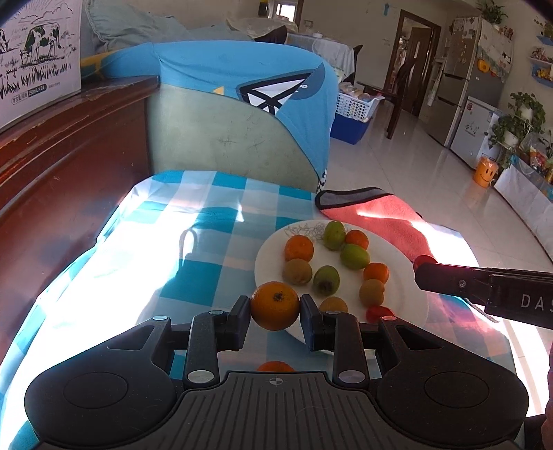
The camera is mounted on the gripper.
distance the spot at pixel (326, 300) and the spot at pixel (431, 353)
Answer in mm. about 169 mm
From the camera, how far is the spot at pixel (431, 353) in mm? about 64 mm
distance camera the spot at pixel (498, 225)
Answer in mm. about 1286 mm
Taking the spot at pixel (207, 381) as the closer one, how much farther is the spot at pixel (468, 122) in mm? about 1918 mm
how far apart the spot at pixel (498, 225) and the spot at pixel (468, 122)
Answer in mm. about 1430 mm
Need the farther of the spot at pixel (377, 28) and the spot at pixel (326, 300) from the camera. the spot at pixel (377, 28)
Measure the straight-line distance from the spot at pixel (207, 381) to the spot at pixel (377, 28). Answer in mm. about 5026 mm
